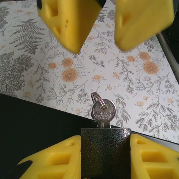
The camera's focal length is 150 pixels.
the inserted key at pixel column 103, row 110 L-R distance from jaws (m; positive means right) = -0.001
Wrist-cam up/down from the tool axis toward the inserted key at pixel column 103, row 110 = up
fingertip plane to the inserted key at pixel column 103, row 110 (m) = 0.013
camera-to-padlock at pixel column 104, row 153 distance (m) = 0.084
